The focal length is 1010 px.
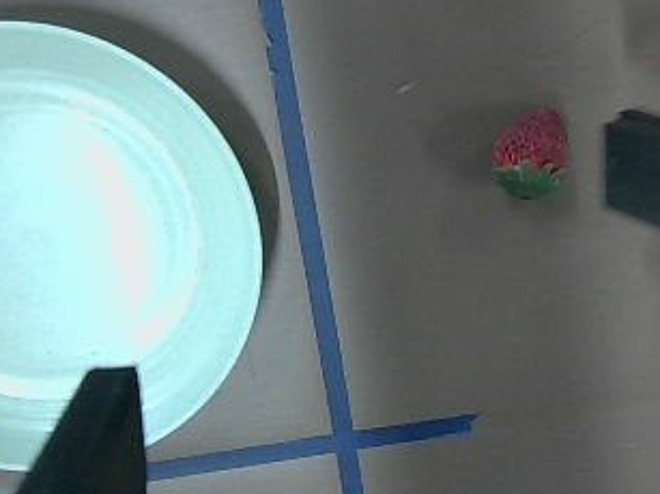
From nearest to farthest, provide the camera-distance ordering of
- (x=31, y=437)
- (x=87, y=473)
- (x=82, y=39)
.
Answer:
(x=87, y=473) < (x=82, y=39) < (x=31, y=437)

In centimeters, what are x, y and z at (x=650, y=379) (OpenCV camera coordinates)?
(14.8, 6.1, 46.9)

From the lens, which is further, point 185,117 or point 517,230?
point 517,230

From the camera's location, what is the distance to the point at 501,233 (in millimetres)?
444

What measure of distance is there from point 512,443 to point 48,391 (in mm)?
213

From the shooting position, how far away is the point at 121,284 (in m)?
0.445

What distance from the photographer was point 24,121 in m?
0.420

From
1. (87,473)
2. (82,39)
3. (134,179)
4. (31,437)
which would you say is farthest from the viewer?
(31,437)

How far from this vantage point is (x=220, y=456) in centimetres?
48.2

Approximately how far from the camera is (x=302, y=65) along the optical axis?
41.6 cm

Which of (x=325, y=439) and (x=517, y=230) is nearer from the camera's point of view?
(x=517, y=230)

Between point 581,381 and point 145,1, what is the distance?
259 millimetres

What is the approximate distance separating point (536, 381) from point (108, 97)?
23.0cm

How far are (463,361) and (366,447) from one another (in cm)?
6.2

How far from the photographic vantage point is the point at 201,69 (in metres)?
0.417

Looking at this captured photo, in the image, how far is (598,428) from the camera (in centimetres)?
47.8

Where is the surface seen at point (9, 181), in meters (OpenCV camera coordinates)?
(-0.135, -0.028, 0.429)

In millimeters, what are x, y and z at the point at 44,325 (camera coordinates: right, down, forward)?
(-125, 34, 451)

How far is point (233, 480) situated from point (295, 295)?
98 mm

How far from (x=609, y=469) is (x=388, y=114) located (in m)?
0.204

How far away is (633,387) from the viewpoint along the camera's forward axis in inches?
18.53

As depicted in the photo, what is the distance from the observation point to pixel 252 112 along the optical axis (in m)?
0.424
